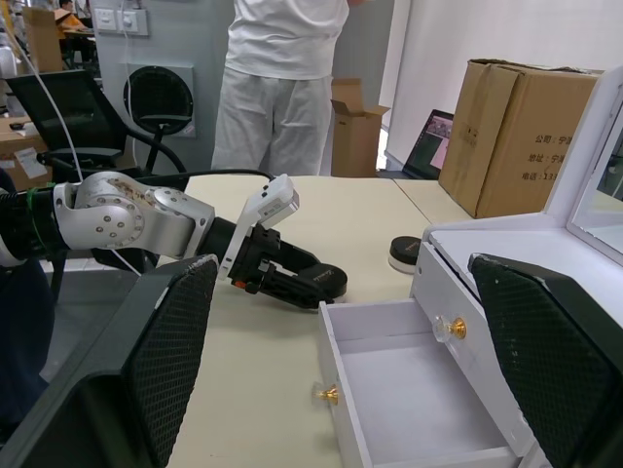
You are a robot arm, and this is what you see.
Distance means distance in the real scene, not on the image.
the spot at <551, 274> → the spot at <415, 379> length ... 25.7 cm
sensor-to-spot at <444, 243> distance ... 29.4 cm
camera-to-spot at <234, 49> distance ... 109.6 cm
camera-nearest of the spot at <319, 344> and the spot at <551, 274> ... the spot at <551, 274>
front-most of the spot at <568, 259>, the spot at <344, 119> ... the spot at <568, 259>
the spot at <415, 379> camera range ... 30.8 cm
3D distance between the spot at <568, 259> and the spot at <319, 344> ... 21.4 cm
